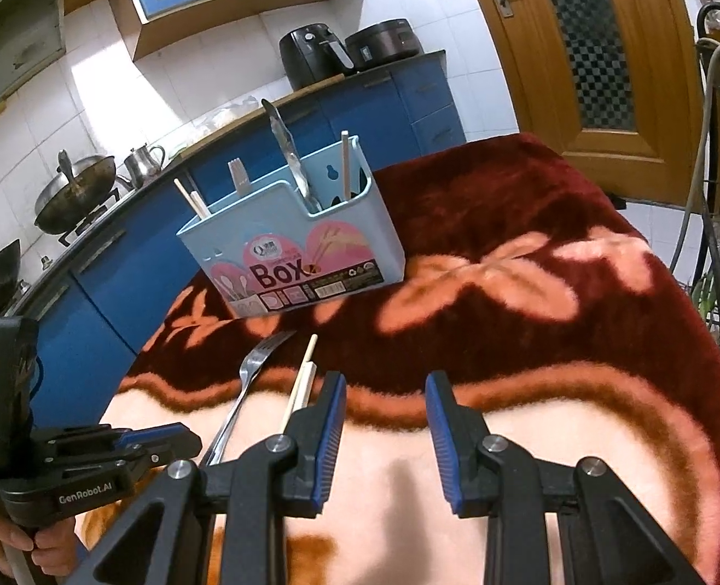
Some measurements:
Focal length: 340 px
Is pixel column 452, row 139 more distant from the camera than 320 cm?
a. Yes
b. No
b
Is the fork at pixel column 243, row 381 more distant from the camera than 10 cm?
a. Yes
b. No
a
Is the box at pixel column 295, row 250 more distant from the camera than 60 cm?
a. Yes
b. No
b
Is pixel column 159, row 251 more distant from the camera than 50 cm?
a. Yes
b. No
a
Is pixel column 262, row 444 more distant from the camera than 20 cm?
a. Yes
b. No
b
